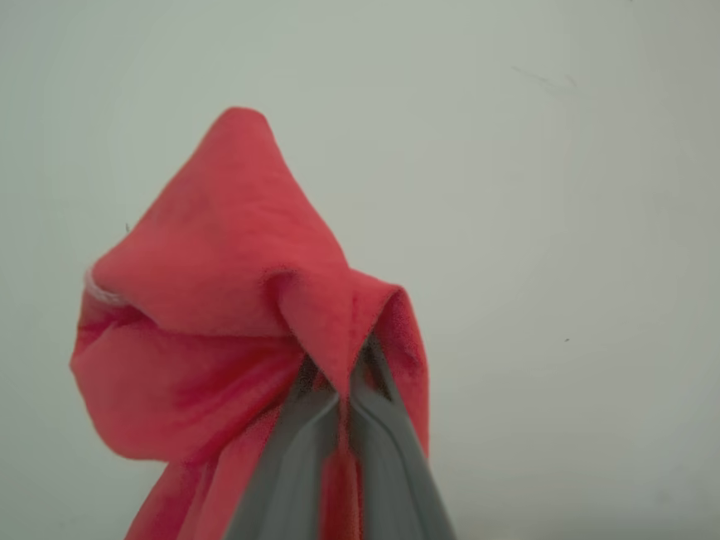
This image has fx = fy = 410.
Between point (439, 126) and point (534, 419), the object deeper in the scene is point (534, 419).
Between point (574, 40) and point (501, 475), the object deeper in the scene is point (501, 475).
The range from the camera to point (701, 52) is 19.9 inches.
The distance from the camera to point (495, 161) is 19.5 inches.
